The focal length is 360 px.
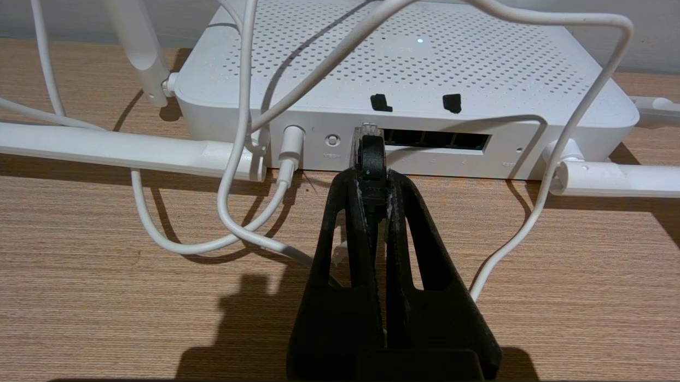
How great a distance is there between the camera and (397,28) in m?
0.212

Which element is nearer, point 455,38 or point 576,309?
point 576,309

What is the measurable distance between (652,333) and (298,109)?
0.167 metres

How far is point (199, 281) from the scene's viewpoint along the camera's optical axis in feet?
0.462

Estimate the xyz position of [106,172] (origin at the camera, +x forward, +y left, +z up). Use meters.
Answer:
(0.178, 0.117, 0.009)

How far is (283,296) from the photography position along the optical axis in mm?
138

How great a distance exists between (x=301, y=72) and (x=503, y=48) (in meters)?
0.115

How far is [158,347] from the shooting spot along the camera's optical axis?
0.404 feet

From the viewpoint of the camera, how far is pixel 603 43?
0.284 m

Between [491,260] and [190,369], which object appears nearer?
[190,369]

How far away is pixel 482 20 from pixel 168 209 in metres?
0.213

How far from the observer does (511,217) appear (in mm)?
170

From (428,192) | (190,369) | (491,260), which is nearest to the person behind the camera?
(190,369)

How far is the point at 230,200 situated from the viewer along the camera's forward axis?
0.171m

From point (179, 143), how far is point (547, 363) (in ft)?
0.543

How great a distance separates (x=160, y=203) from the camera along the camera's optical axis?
0.547ft

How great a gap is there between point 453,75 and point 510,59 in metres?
0.039

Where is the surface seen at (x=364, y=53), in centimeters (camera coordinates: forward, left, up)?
(18.9, -1.3, 7.3)

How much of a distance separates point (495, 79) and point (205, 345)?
174 mm

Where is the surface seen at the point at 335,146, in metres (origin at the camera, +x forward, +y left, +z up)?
(0.171, 0.002, 0.021)

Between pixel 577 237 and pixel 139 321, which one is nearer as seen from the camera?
pixel 139 321

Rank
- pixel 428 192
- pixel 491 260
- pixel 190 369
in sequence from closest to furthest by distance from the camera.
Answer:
pixel 190 369
pixel 491 260
pixel 428 192

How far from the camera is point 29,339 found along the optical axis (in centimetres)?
12.3
